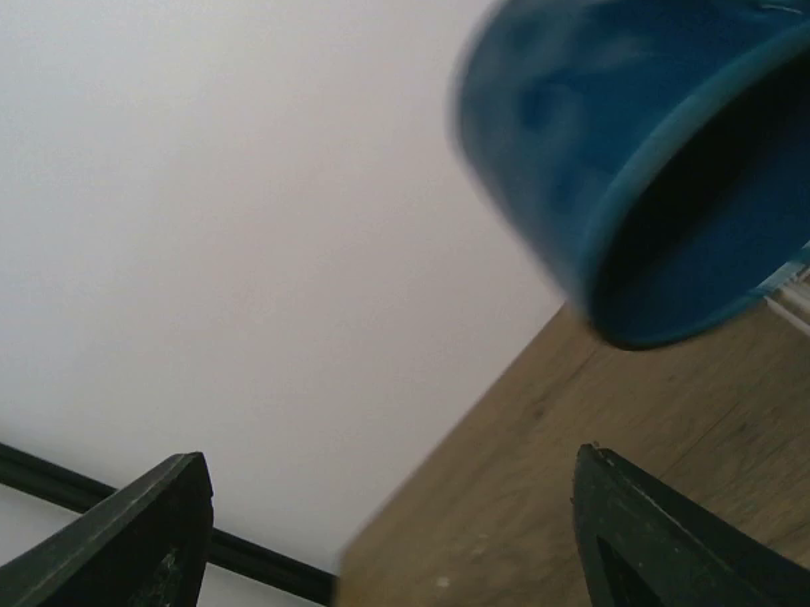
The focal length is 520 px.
The separation between the fingertips and the dark blue mug measures 8 cm.
